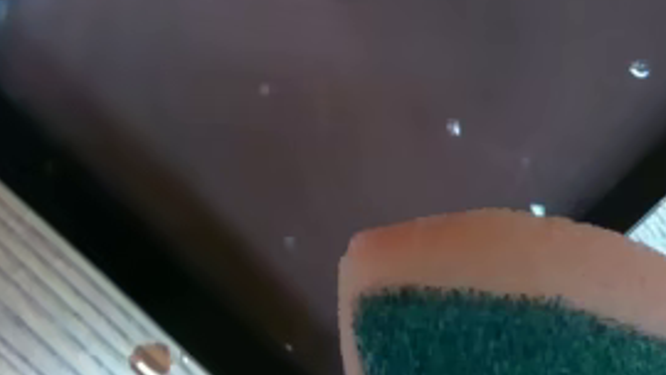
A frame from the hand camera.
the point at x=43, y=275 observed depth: 284 mm
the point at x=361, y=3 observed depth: 255 mm
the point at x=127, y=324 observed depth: 281 mm
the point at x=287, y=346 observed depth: 268 mm
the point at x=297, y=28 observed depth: 258 mm
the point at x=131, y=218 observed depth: 268 mm
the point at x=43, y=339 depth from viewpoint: 286 mm
